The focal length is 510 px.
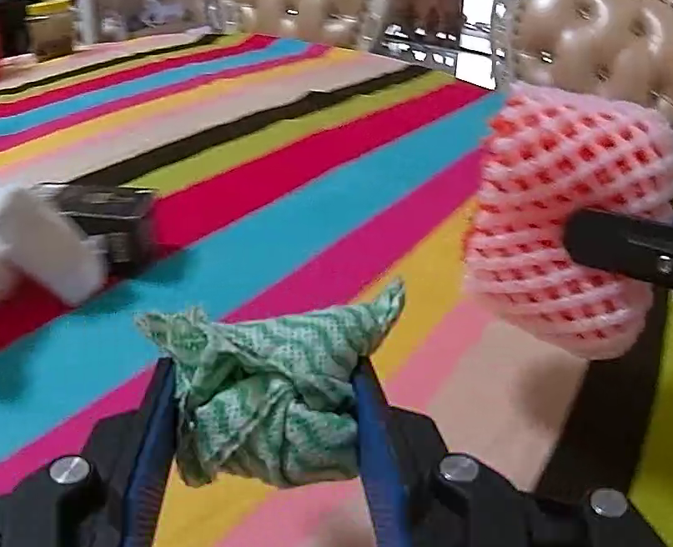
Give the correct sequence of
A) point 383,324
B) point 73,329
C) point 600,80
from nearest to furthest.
point 383,324
point 73,329
point 600,80

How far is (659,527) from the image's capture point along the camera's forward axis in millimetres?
166

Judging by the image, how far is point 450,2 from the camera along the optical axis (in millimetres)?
4753

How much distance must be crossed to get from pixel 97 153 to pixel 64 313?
9.13 inches

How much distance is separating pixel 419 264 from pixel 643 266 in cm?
18.3

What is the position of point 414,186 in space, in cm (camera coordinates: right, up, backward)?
(6.3, 6.9, -40.5)

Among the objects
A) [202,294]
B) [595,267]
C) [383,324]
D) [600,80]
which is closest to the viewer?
[383,324]

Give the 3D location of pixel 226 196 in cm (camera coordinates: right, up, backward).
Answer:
(-8.0, 5.7, -36.9)

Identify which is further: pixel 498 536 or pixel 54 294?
pixel 54 294

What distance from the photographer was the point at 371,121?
0.533m

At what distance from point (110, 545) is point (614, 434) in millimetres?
224

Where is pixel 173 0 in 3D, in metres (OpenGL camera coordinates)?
(-1.028, 1.802, -2.913)

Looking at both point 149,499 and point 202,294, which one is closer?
point 149,499

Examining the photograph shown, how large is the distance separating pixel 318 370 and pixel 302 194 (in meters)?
0.281

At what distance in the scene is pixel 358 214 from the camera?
35.9 centimetres

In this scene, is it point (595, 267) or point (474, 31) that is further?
point (474, 31)

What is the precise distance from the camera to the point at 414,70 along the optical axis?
2.483ft

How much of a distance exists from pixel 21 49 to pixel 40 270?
2.646 meters

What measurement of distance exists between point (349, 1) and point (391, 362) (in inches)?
47.51

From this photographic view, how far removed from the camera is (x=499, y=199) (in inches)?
6.70

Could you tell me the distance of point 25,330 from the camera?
0.233 meters

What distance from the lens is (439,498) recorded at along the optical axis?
77 mm

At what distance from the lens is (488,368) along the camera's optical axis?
9.59 inches
